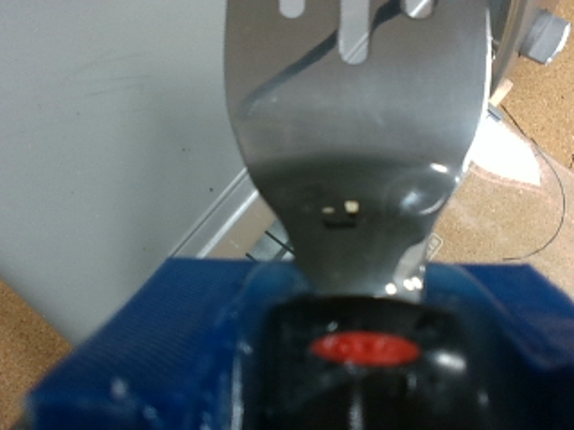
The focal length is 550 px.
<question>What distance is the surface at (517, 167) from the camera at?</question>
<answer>48.9 centimeters.</answer>
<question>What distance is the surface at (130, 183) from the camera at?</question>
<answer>21.8 centimeters.</answer>
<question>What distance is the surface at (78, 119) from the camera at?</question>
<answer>23.1 centimeters.</answer>
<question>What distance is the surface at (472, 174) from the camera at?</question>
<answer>48.8 centimeters.</answer>
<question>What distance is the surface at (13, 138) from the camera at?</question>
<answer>22.7 centimeters.</answer>
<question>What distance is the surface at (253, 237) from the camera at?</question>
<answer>22.3 centimeters.</answer>
